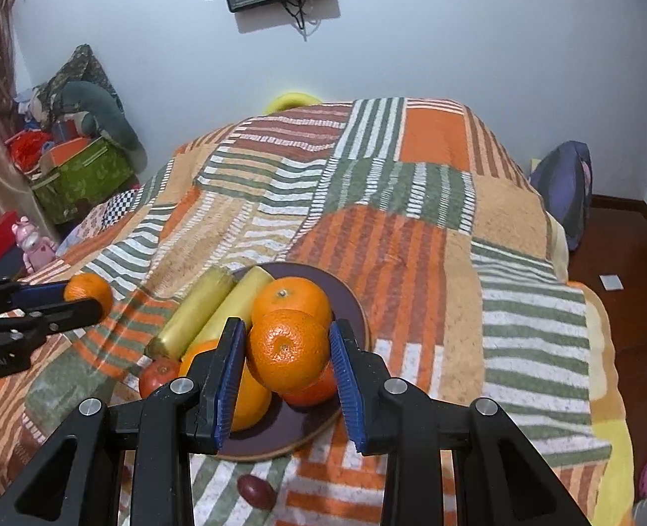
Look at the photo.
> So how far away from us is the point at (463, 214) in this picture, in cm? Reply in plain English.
The distance between the lens and the point at (463, 214) is 35.1 centimeters.
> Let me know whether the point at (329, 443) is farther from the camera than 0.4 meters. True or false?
false
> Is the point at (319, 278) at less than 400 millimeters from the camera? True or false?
true
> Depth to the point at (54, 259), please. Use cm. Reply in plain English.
Seen from the camera, the point at (54, 259) lies at a depth of 72.4 centimeters.
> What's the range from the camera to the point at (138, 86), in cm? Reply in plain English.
The estimated depth of the point at (138, 86) from the camera is 111.6 centimeters.
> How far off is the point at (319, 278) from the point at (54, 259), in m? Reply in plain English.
From the point at (54, 259) to the point at (319, 278) it is 0.976 meters.
